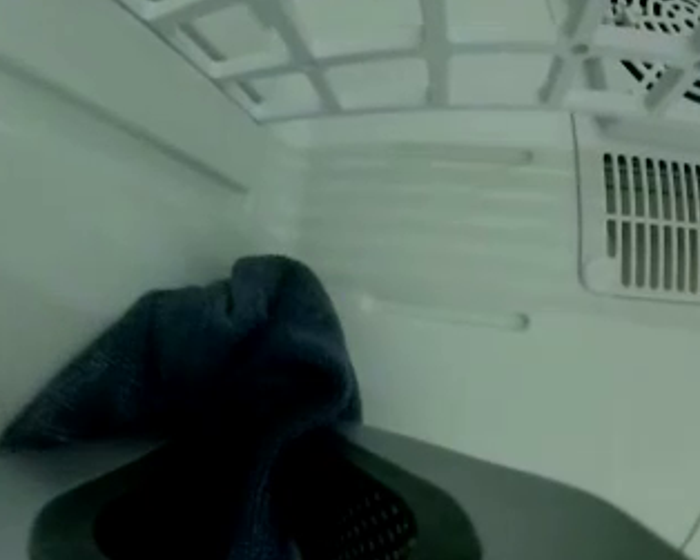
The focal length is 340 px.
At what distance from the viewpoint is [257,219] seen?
0.13m

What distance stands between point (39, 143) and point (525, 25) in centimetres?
17.4

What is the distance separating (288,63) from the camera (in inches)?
3.37

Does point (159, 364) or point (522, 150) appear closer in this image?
point (159, 364)

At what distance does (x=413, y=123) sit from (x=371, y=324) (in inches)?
3.17

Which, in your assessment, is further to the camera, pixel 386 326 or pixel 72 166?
pixel 386 326

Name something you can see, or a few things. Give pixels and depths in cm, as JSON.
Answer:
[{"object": "dark blue cloth", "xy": [235, 378], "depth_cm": 9.3}]

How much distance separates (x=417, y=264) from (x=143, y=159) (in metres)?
0.10

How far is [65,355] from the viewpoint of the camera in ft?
0.22

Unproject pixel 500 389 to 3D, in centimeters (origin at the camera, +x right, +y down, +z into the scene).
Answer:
(5.4, 3.8, 11.8)

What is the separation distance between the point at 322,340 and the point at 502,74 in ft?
0.40

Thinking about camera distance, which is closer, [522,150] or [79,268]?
[79,268]

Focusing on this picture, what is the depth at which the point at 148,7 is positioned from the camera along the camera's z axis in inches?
2.33

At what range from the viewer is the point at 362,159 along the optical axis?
0.13 meters

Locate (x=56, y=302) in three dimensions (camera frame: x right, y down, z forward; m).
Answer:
(-0.060, 0.006, 0.053)

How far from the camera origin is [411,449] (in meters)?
0.08

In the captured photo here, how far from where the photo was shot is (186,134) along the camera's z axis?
0.08 meters

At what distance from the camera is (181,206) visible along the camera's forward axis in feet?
0.29
